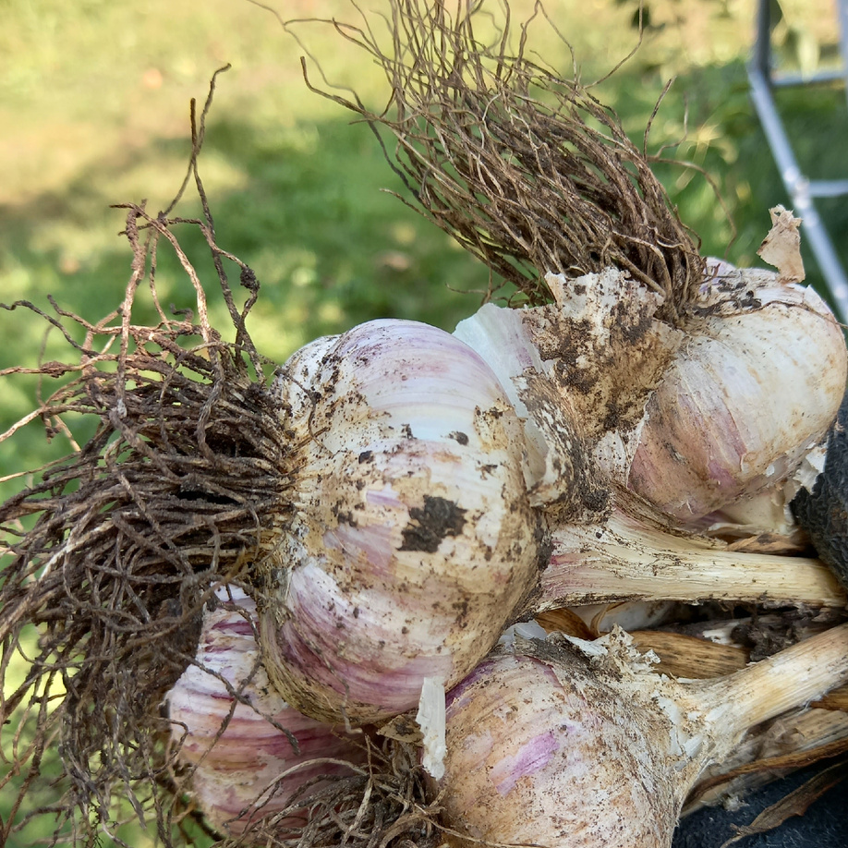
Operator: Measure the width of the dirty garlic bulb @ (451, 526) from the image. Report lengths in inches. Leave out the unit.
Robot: 2.7
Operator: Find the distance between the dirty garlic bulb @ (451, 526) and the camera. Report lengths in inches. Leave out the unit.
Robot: 8.7
